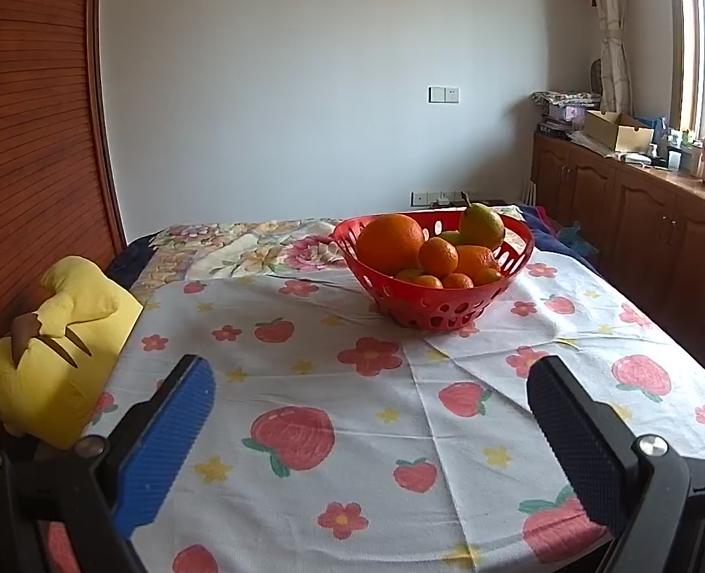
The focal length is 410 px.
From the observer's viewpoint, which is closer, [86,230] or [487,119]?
[86,230]

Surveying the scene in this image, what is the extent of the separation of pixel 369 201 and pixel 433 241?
6.193 ft

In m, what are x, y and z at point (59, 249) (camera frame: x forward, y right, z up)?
(0.860, -0.764, 0.073)

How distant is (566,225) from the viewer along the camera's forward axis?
6.476 feet

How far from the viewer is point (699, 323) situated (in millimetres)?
1108

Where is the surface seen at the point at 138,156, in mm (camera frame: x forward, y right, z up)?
(2001, -1227, 701)

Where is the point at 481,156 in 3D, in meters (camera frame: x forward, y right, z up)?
(2.205, 0.747, 0.746)

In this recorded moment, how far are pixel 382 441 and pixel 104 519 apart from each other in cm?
30.9

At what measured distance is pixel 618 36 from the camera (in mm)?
1503

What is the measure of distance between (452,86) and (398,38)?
0.40 metres

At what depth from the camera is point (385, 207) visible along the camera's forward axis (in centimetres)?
231.9

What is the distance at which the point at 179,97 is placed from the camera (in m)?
1.88

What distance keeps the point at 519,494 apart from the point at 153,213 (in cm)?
237.7

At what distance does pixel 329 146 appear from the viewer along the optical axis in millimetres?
2108

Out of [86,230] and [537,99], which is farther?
[537,99]

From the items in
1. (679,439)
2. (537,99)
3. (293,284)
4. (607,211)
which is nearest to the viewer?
(679,439)

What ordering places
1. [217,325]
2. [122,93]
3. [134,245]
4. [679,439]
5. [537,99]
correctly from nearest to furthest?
[679,439], [217,325], [134,245], [122,93], [537,99]

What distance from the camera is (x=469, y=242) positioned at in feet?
1.67

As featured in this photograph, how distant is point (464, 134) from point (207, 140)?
1437 mm

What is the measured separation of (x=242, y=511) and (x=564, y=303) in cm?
47.0

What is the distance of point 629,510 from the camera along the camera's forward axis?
0.06 m

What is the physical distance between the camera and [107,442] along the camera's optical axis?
2.99 inches

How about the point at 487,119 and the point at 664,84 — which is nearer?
the point at 664,84
